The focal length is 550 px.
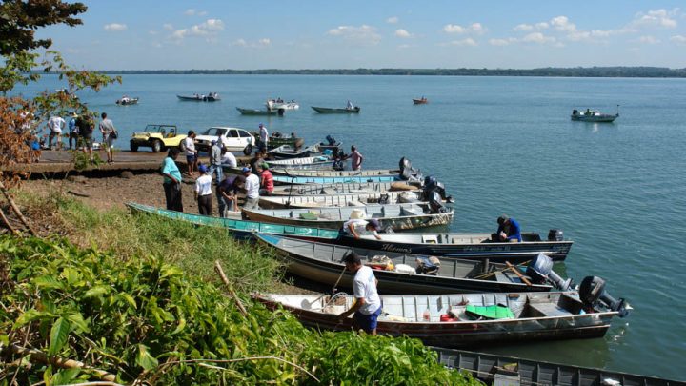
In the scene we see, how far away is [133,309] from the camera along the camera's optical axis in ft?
14.8

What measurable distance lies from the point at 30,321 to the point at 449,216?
1771 cm

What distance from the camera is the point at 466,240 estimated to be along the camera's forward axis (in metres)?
17.5

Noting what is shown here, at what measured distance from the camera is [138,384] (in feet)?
13.7

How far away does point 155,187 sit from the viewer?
836 inches

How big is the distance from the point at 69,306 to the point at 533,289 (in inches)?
454

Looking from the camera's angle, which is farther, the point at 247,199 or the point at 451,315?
the point at 247,199

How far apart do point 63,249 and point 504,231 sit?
1370cm

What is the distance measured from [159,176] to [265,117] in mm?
50813

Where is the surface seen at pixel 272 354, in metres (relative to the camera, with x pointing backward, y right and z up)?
(-4.90, -0.62, -1.42)

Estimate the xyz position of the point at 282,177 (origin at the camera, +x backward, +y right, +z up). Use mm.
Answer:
(-24125, -2632, 663)

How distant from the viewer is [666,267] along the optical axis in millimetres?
18641

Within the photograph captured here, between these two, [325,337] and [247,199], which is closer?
[325,337]

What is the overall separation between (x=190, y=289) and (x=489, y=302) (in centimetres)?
943

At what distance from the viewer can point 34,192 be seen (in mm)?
12961

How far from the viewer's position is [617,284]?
17.1 m

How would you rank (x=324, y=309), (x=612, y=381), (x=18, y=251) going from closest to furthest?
(x=18, y=251) < (x=612, y=381) < (x=324, y=309)

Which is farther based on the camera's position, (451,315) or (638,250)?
(638,250)

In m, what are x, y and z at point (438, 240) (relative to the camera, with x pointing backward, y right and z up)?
(-17.28, 2.98, -1.48)

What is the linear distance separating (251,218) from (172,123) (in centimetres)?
5093

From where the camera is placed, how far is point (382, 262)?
570 inches

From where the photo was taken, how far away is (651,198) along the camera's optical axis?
92.5 ft

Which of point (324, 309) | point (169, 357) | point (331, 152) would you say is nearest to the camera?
point (169, 357)
